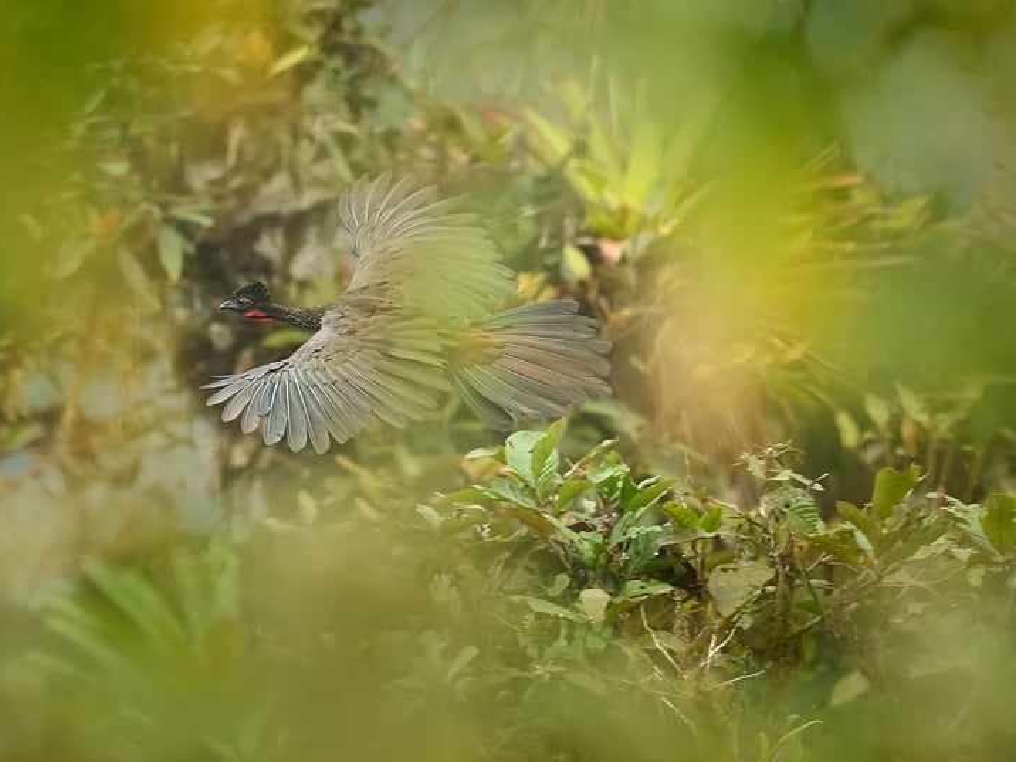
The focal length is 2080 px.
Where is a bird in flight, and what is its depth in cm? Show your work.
Pixel: (413, 332)
Edge pixels: (203, 386), (595, 321)
Size in the image = sqrt((595 - 203)^2 + (386 - 321)^2) = 397 px
True size: about 66.0 cm
Depth = focal length * true size / size in the image = 2080 * 66.0 / 397 = 345.8 cm
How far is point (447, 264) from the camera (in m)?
3.585
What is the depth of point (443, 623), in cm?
382.8
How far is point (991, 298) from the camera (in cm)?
424.3
